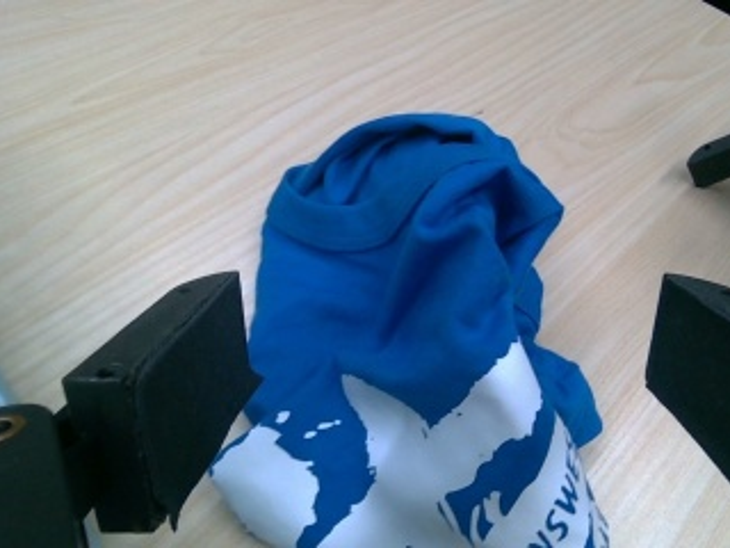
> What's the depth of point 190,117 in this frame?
The depth is 0.264m.
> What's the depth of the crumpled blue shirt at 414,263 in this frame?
The depth is 0.142m.
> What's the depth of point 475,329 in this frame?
The depth is 0.125m.
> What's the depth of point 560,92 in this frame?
The depth is 0.296m.
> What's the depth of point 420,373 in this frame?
The depth is 0.132m.
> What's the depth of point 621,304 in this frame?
The depth is 0.214m.
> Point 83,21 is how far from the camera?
Approximately 0.303m.
